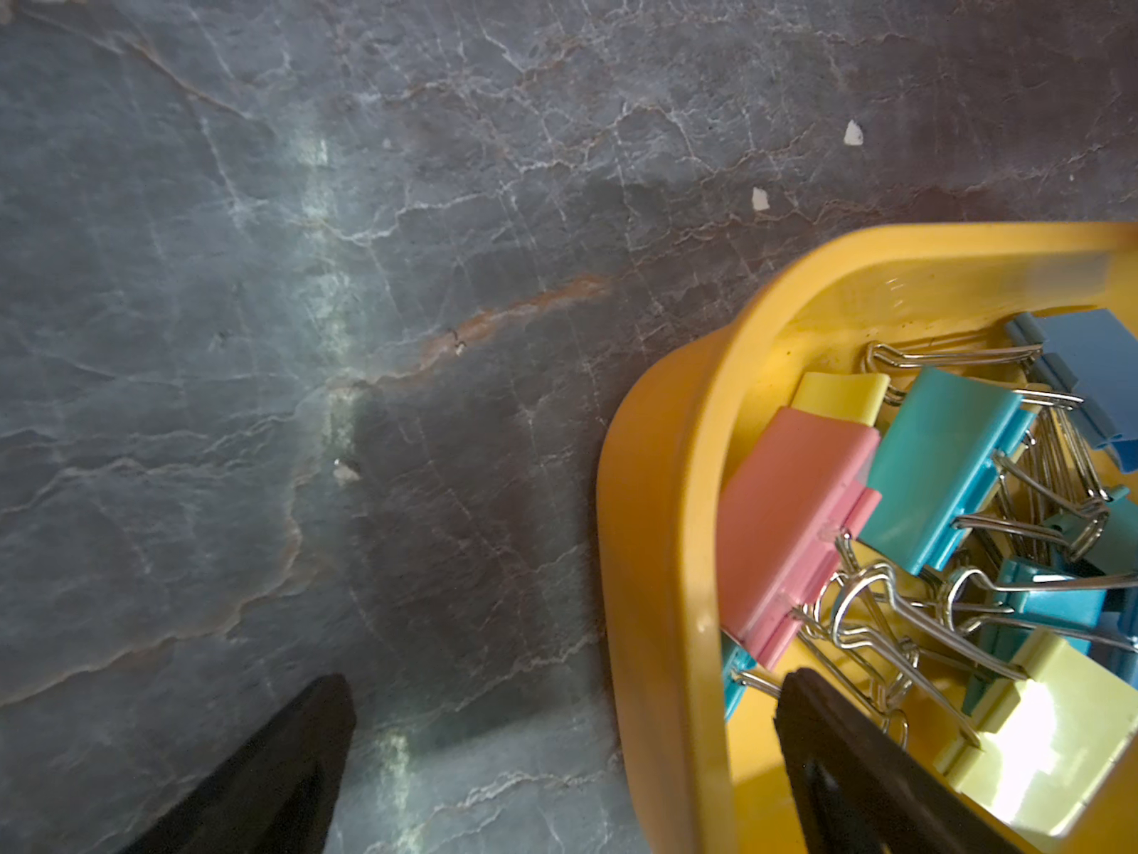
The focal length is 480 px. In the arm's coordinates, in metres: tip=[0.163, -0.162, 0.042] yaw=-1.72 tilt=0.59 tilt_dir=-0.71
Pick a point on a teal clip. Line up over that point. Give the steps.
Teal clip: at (961, 419)
Going straight down, the gripper lands at: (521, 623)
Gap right in the image ≈ 0.112 m
Gap up in the image ≈ 0.051 m
Image right, in the arm's axes = (cos(yaw), sin(yaw)) = (cos(-1.72), sin(-1.72)) = (-0.149, -0.989)
Image up, in the arm's axes = (-sin(yaw), cos(yaw)) = (0.989, -0.149)
Move = gap right * image right + gap up * image up = 0.112 * (-0.149, -0.989) + 0.051 * (0.989, -0.149) = (0.034, -0.118) m
Goal = tip + move = (0.163, -0.162) + (0.034, -0.118) = (0.197, -0.280) m
Distance to move = sqrt(0.034^2 + (-0.118)^2) = 0.123 m
Already lined up (within 0.02 m)? 0.123 >= 0.02, so no
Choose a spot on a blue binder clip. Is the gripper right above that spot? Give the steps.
Blue binder clip: at (1113, 371)
Going straight down, the gripper lands at: (521, 623)
Gap right in the image ≈ 0.188 m
Gap up in the image ≈ 0.067 m
Image right, in the arm's axes = (cos(yaw), sin(yaw)) = (cos(-1.72), sin(-1.72)) = (-0.149, -0.989)
Image up, in the arm's axes = (-sin(yaw), cos(yaw)) = (0.989, -0.149)
Move = gap right * image right + gap up * image up = 0.188 * (-0.149, -0.989) + 0.067 * (0.989, -0.149) = (0.038, -0.196) m
Goal = tip + move = (0.163, -0.162) + (0.038, -0.196) = (0.201, -0.358) m
Distance to move = sqrt(0.038^2 + (-0.196)^2) = 0.200 m
Lined up (within 0.02 m)? 0.200 >= 0.02, so no
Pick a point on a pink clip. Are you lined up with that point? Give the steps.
Pink clip: at (795, 493)
Going straight down, the gripper lands at: (521, 623)
Gap right in the image ≈ 0.055 m
Gap up in the image ≈ 0.035 m
Image right, in the arm's axes = (cos(yaw), sin(yaw)) = (cos(-1.72), sin(-1.72)) = (-0.149, -0.989)
Image up, in the arm's axes = (-sin(yaw), cos(yaw)) = (0.989, -0.149)
Move = gap right * image right + gap up * image up = 0.055 * (-0.149, -0.989) + 0.035 * (0.989, -0.149) = (0.026, -0.060) m
Goal = tip + move = (0.163, -0.162) + (0.026, -0.060) = (0.189, -0.222) m
Distance to move = sqrt(0.026^2 + (-0.060)^2) = 0.065 m
Lined up (within 0.02 m)? 0.065 >= 0.02, so no
